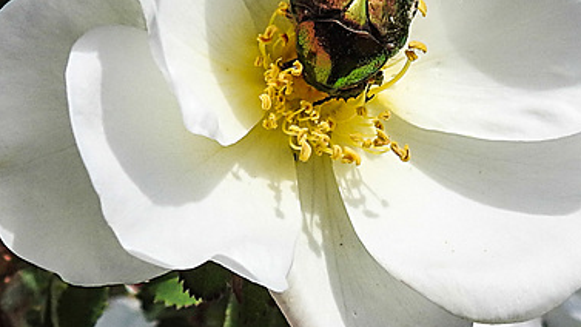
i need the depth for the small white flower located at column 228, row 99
The depth is 0.140m.
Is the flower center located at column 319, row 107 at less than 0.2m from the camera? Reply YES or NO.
YES
